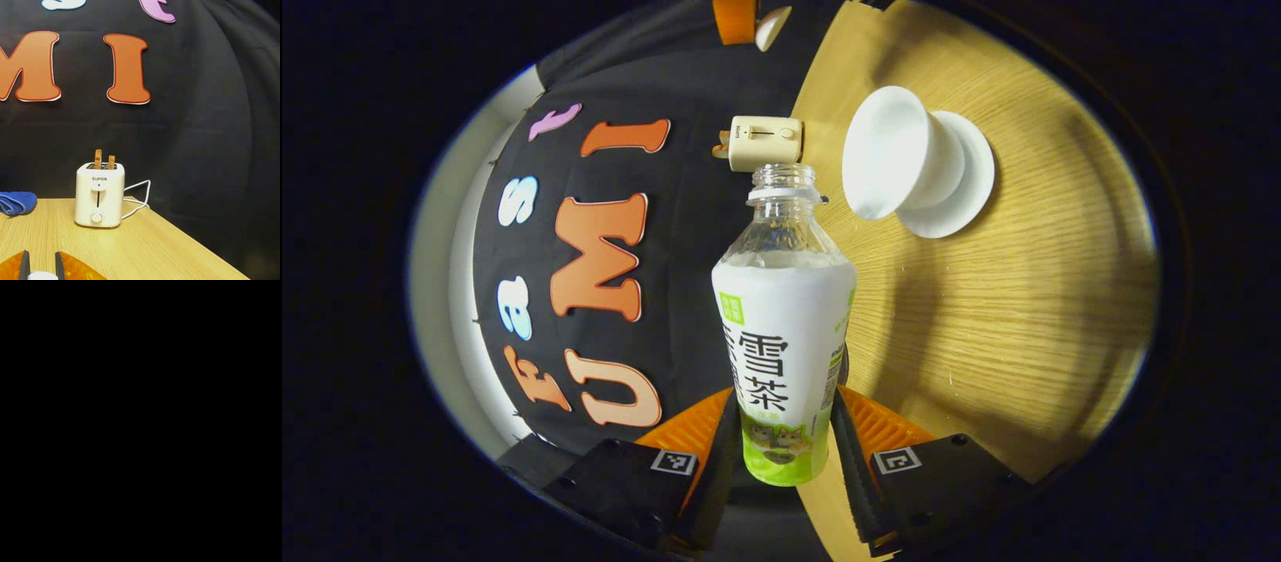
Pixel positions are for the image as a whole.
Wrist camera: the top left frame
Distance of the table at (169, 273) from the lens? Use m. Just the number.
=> 0.282
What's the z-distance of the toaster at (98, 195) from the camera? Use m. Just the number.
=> 0.458
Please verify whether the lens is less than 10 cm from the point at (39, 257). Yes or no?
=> No.
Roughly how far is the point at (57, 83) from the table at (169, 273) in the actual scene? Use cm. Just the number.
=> 67.8
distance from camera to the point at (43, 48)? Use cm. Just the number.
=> 59.6
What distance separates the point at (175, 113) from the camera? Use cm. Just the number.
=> 72.8
